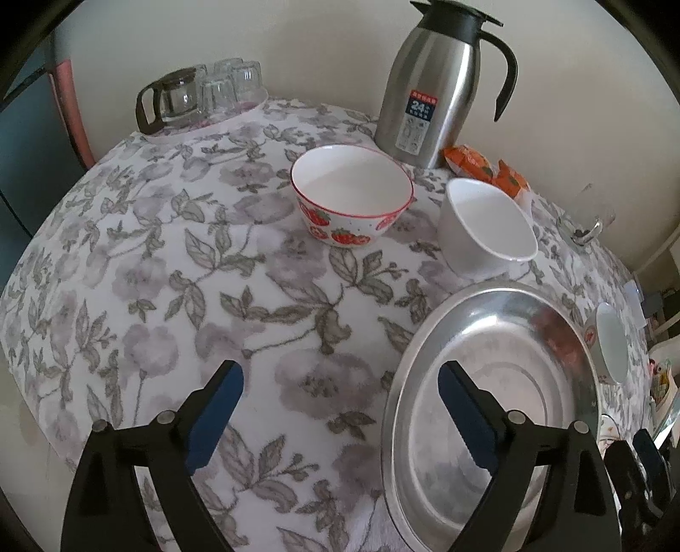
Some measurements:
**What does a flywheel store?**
Rotational energy

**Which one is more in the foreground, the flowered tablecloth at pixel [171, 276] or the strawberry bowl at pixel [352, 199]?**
the flowered tablecloth

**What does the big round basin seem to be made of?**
It seems to be made of shiny metal, likely stainless steel.

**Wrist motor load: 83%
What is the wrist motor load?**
83%

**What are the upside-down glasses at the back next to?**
A small pot with a dark handle

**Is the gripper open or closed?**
The gripper is open, with its fingers spread apart.

